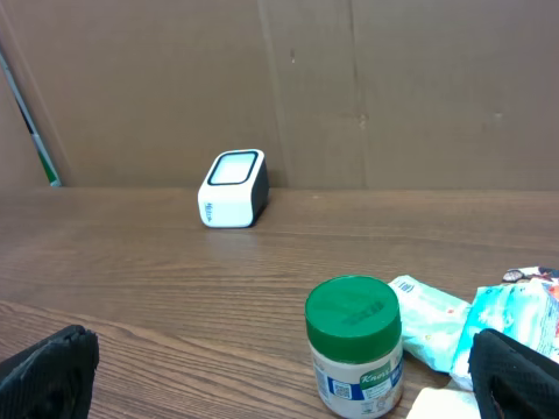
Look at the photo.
Pixel <363, 375> is how far from the camera? -> Roughly 24.4 cm.
Is pixel <11, 354> nearer than 70 cm to the camera or not? True or false? -> True.
Which is closer to where the photo was taken from, pixel <288, 282> or pixel <367, 119>? -> Pixel <288, 282>.
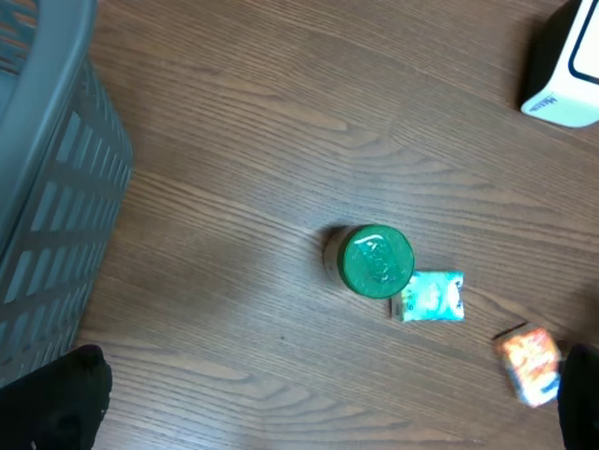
Pixel <166, 100> is how far from the camera? -> Roughly 41.5 cm.
Is pixel <549, 238> nearer than 110 cm to the camera or not? True or false? -> True.
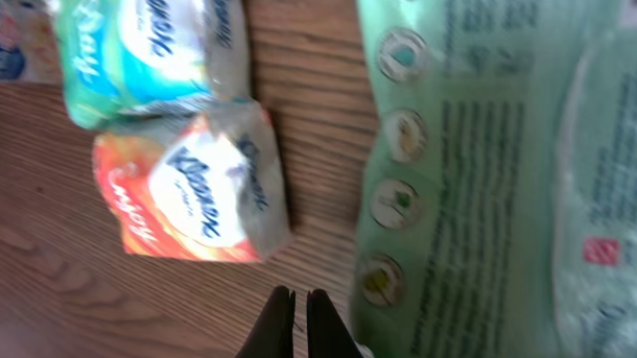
Pixel <423, 38> is how far from the camera? -> Roughly 7.5 cm.
Is pixel <1, 115> nearer than 50 cm to the camera or not? True or false? -> True.
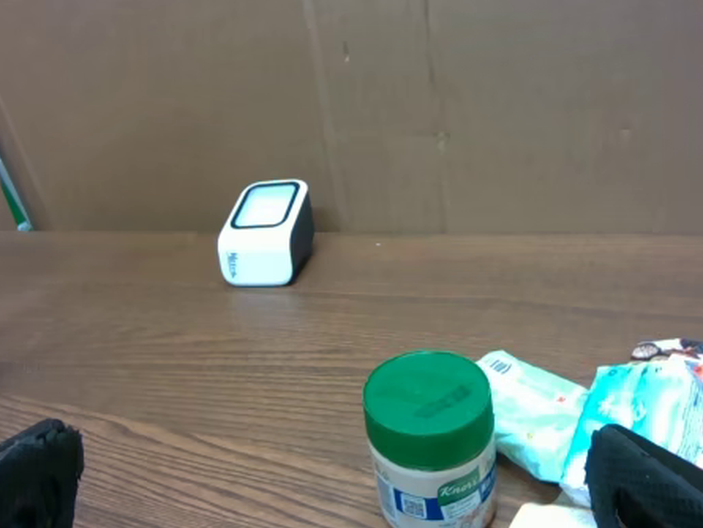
Pixel <411, 348> is how far from the camera? -> Roughly 43.3 cm.
Is pixel <218, 309> nearer than 20 cm to the camera or not? True or false? -> False.
